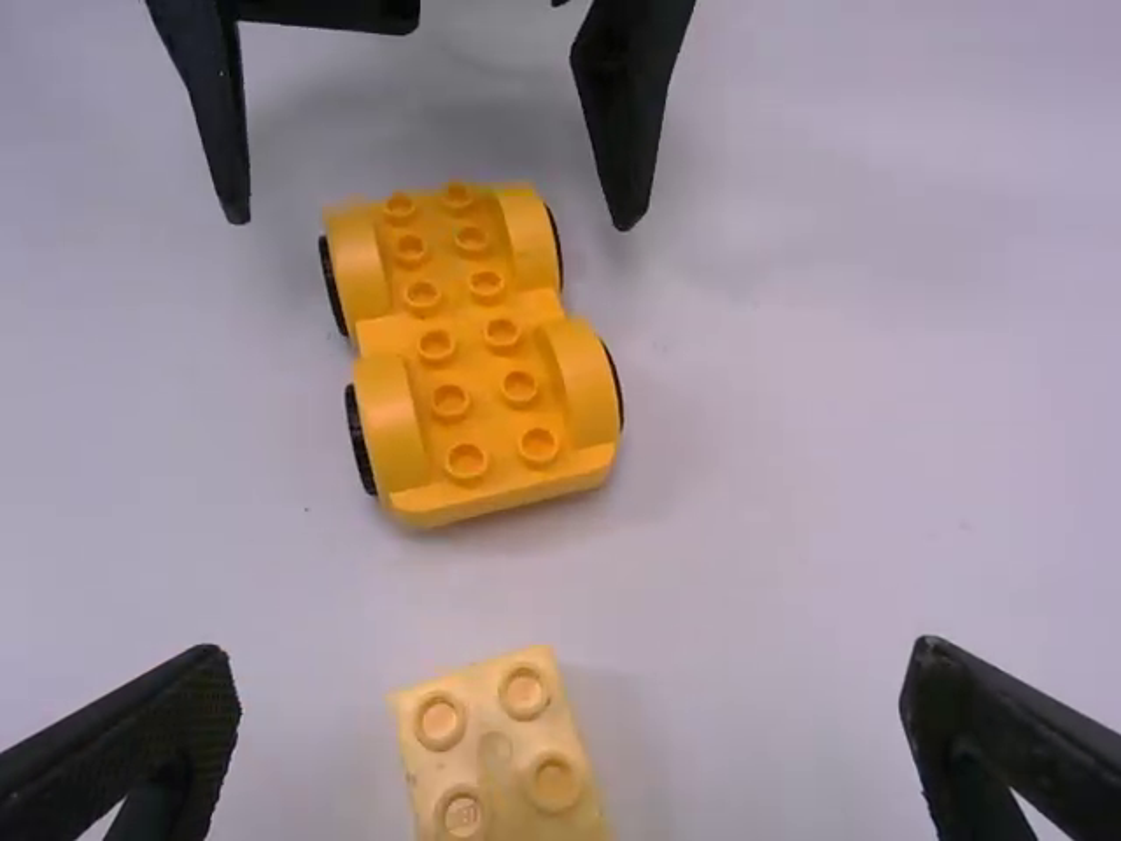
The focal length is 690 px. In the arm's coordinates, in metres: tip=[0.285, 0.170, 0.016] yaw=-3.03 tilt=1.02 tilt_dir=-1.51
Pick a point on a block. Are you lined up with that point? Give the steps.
Block: pixel (493, 752)
Spot straight below the gripper: (551, 722)
Gap right in the image ≈ -0.010 m
Gap up in the image ≈ -0.005 m
Image right, in the arm's axes = (cos(yaw), sin(yaw)) = (cos(-3.03), sin(-3.03)) = (-0.994, -0.111)
Image up, in the arm's axes = (-sin(yaw), cos(yaw)) = (0.111, -0.994)
Move = gap right × image right + gap up × image up = -0.010 × (-0.994, -0.111) + (-0.005) × (0.111, -0.994) = (0.009, 0.006) m
New position = tip + move = (0.285, 0.170) + (0.009, 0.006) = (0.294, 0.176) m
Length of the move = √(0.009² + 0.006²) = 0.011 m
Lined up (within 0.02 m)? 0.011 < 0.02, so yes
